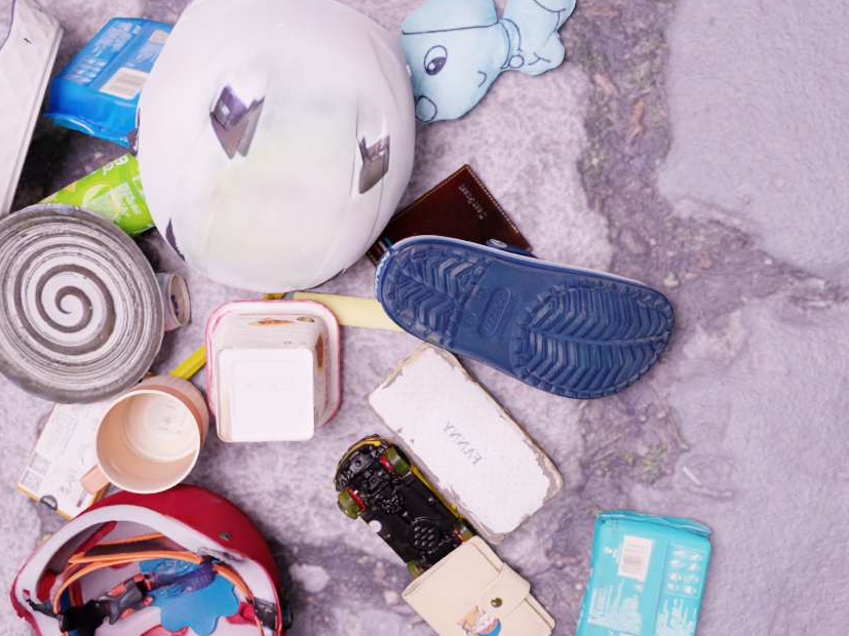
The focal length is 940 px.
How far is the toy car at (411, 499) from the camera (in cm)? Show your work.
Edge pixels: (348, 449), (445, 556)
True size: about 12.5 cm
Apparent size = sqrt((445 - 348)^2 + (556 - 449)^2) = 144 px
Depth = focal length * true size / apparent size = 940 * 12.5 / 144 = 81.6 cm
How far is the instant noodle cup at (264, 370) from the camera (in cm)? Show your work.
Edge pixels: (272, 300), (272, 441)
True size: about 11.7 cm
Apparent size = 441 - 300 = 141 px
Depth = focal length * true size / apparent size = 940 * 11.7 / 141 = 78.0 cm
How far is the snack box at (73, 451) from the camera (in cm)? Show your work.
Edge pixels: (117, 397), (62, 517)
True size: about 12.2 cm
Apparent size = sqrt((117 - 62)^2 + (517 - 397)^2) = 132 px
Depth = focal length * true size / apparent size = 940 * 12.2 / 132 = 86.9 cm
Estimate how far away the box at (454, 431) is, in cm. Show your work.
Edge pixels: (394, 368), (530, 516)
True size: about 17.2 cm
Apparent size = sqrt((530 - 394)^2 + (516 - 368)^2) = 201 px
Depth = focal length * true size / apparent size = 940 * 17.2 / 201 = 80.4 cm
